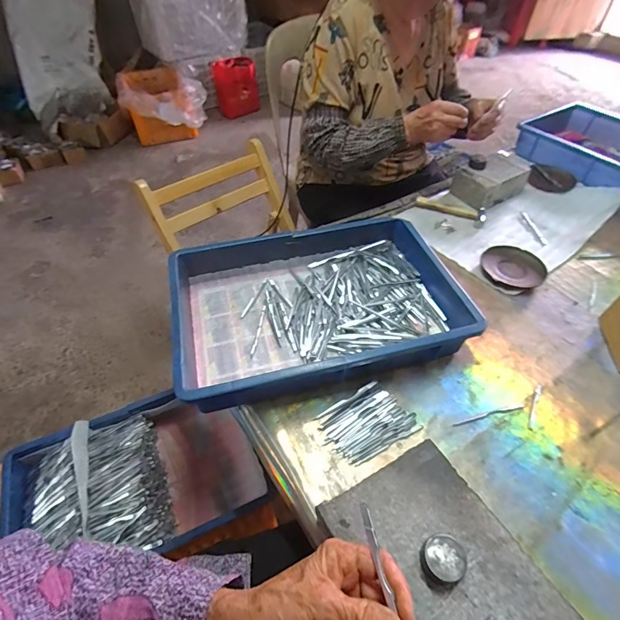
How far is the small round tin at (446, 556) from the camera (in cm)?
35.0
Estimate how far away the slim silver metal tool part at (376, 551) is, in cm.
26.4
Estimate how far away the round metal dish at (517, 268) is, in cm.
71.1
